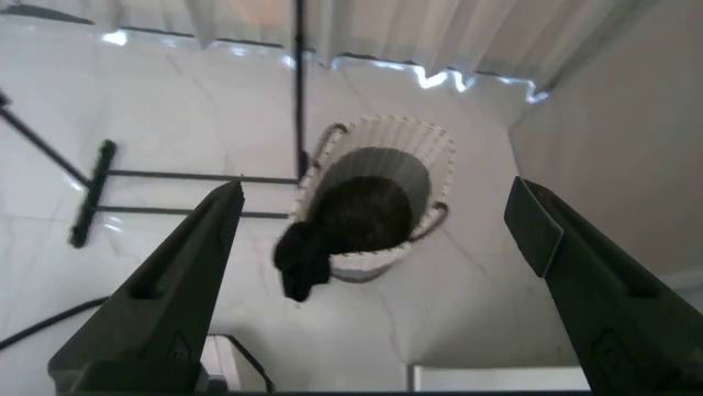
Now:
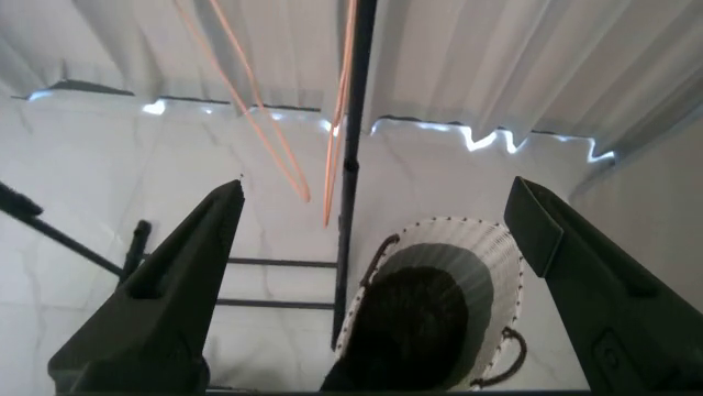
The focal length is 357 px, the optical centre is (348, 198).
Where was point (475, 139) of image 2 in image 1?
[427, 77]
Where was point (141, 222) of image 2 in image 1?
[105, 141]
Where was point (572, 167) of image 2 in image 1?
[513, 106]
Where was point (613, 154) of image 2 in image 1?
[548, 95]
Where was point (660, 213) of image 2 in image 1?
[577, 133]
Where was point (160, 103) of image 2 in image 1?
[122, 34]
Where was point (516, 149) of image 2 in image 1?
[465, 88]
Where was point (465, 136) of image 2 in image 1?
[418, 75]
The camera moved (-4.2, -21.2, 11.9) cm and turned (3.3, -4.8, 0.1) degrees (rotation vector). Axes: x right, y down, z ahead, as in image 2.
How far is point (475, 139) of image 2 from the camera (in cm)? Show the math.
Match in image 1: (427, 77)
Lens distortion: small
Without the rotation = (427, 77) rotated by (-3.3, 4.8, -0.1) degrees = (457, 97)
Disparity in y = 97 − 139 = -42 px
Pixels from centre = 97 − 198 = -101 px
Depth = (focal length × move down − pixels from centre × move ahead) ÷ disparity = (357 × (-21.2) − (-101) × 11.9) ÷ (-42) = (-7568.4 − (-1201.9)) ÷ (-42) = -6366.5 ÷ (-42) = 151.6 cm
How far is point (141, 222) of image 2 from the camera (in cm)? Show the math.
Match in image 1: (105, 141)
Lens distortion: small
Without the rotation = (105, 141) rotated by (-3.3, 4.8, -0.1) degrees = (148, 165)
Disparity in y = 165 − 222 = -57 px
Pixels from centre = 165 − 198 = -33 px
Depth = (focal length × move down − pixels from centre × move ahead) ÷ disparity = (357 × (-21.2) − (-33) × 11.9) ÷ (-57) = (-7568.4 − (-392.7)) ÷ (-57) = -7175.7 ÷ (-57) = 125.9 cm
